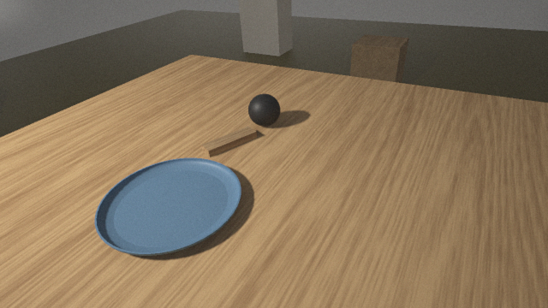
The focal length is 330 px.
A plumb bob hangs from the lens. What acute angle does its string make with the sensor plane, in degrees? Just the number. 33
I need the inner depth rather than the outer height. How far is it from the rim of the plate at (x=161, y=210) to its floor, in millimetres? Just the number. 10
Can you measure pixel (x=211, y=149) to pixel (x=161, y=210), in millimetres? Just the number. 133
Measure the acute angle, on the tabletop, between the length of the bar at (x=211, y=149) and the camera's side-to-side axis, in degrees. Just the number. 37
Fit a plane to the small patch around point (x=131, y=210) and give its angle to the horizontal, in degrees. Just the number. 0
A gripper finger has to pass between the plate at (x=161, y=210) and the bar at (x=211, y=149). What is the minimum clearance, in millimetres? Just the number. 23
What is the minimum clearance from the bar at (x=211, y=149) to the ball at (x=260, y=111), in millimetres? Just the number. 13
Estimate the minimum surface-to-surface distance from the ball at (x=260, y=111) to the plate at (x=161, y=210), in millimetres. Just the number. 120
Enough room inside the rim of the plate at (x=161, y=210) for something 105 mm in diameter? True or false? true
